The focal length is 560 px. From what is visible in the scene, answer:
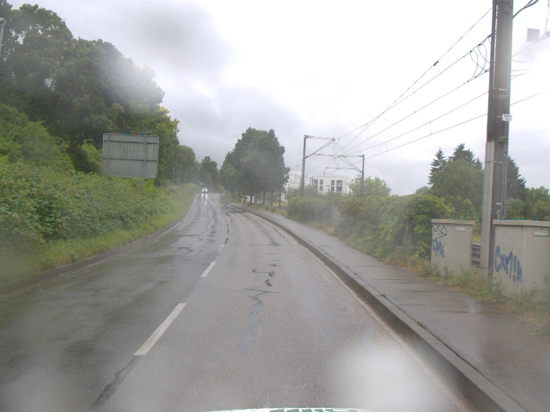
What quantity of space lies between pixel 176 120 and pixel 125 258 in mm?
63348

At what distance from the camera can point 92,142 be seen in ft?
169

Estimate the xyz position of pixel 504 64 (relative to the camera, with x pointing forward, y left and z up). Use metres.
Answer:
(9.49, -3.94, 2.32)

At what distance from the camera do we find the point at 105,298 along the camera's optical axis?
358 inches

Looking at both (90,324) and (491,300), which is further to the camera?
(491,300)

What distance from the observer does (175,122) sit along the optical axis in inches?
3128

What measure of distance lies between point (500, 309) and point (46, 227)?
1050cm

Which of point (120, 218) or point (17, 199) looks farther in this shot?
point (120, 218)

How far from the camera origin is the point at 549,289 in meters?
6.92

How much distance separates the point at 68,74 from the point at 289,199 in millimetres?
18865

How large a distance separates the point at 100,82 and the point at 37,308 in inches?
1360

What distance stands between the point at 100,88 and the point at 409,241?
4354cm

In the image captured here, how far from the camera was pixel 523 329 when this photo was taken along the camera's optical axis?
20.7 ft

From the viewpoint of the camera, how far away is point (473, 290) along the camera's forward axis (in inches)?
331

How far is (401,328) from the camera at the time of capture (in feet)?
22.8

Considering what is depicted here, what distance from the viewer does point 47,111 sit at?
42443 mm

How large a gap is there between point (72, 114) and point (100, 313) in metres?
38.0

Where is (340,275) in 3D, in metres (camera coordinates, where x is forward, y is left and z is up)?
(12.26, -1.46, -1.46)

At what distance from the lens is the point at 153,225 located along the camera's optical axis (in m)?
25.4

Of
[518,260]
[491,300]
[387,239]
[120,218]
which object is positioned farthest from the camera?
[120,218]

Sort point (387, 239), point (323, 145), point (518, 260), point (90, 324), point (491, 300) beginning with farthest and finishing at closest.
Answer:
point (323, 145) → point (387, 239) → point (491, 300) → point (518, 260) → point (90, 324)

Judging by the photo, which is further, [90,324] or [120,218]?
[120,218]

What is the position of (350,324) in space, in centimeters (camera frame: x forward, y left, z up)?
(724, -98, -147)
